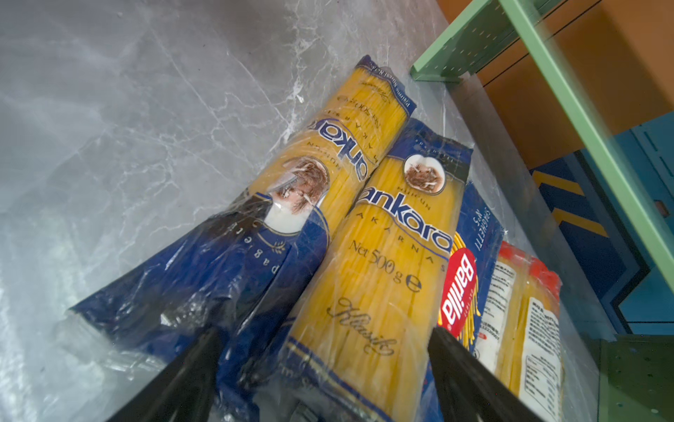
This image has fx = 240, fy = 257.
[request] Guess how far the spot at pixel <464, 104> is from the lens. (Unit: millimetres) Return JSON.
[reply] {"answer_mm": 425}
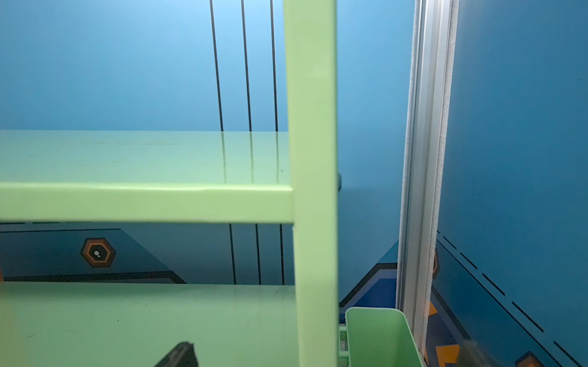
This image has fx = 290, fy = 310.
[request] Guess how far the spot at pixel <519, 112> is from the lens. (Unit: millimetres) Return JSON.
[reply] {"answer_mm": 220}
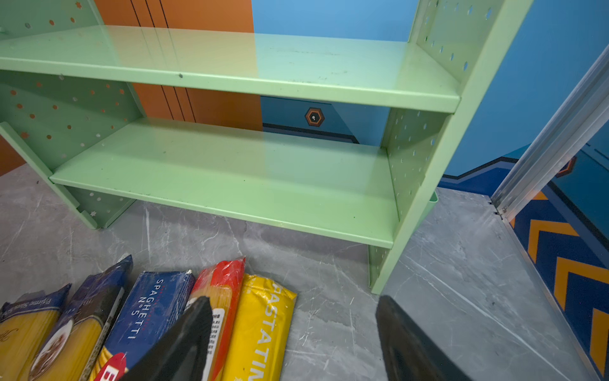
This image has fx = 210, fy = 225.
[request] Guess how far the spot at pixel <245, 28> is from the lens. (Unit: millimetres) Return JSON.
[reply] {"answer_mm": 432}
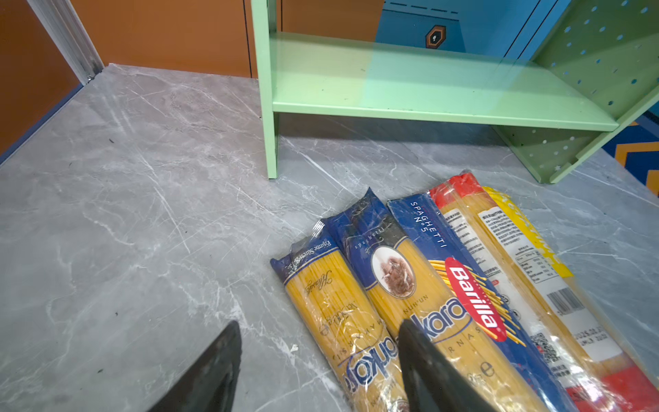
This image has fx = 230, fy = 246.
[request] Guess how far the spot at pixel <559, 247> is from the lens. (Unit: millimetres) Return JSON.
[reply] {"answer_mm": 348}
